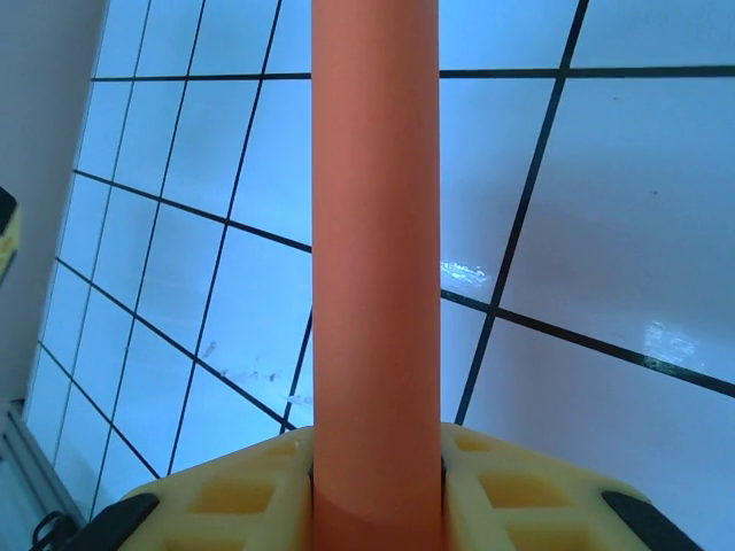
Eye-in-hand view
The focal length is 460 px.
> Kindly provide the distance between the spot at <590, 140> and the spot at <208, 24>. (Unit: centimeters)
31.1
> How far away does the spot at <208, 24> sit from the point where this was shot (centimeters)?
35.0
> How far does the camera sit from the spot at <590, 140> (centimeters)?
17.3
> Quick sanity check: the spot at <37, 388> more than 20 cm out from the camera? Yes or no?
Yes
